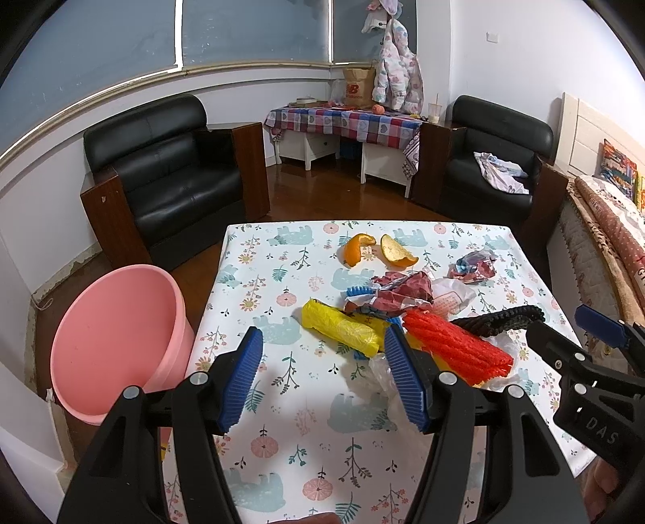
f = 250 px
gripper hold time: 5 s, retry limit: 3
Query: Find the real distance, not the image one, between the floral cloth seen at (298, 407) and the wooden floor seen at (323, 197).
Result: about 149.4 cm
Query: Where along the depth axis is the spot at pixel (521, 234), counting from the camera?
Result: about 105.8 cm
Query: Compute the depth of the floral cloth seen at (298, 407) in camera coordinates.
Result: about 19.1 cm
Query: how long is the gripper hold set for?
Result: The gripper hold time is 5 s.
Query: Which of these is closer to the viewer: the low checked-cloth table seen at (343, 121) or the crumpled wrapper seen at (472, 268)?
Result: the crumpled wrapper
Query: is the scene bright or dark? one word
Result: Bright
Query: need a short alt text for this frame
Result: Two robot grippers reach over a floral-covered table with orange peels, crumpled wrappers and netting on it.
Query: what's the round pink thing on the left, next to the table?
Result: It's a pink plastic bin or tub.
